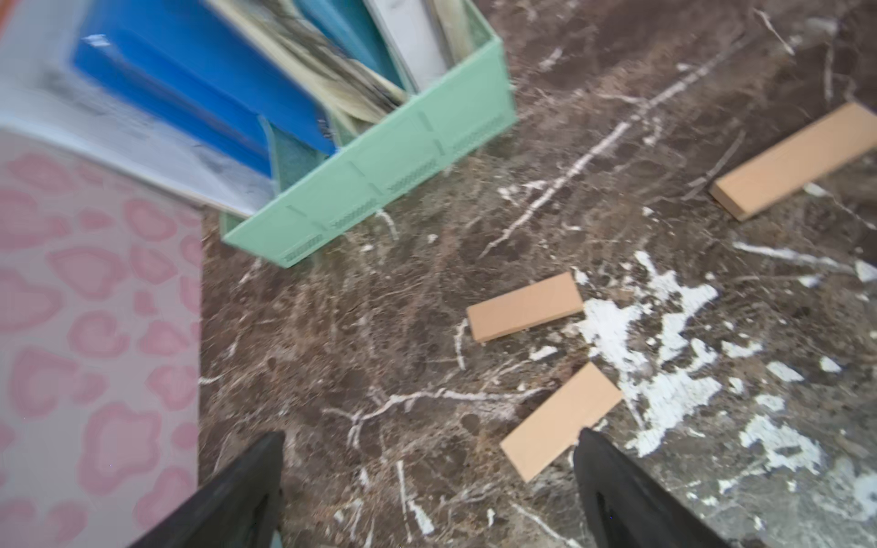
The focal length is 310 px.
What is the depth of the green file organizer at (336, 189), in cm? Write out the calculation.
True size ~ 32.6 cm
Opposite edges: (221, 235), (503, 53)
Size in pixels = sqrt((503 - 221)**2 + (235 - 53)**2) = 336 px
Depth = focal length * true size / size in pixels = 310 * 32.6 / 336 = 30.1 cm
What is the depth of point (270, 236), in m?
0.34
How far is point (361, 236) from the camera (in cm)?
36.5
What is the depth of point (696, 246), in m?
0.23
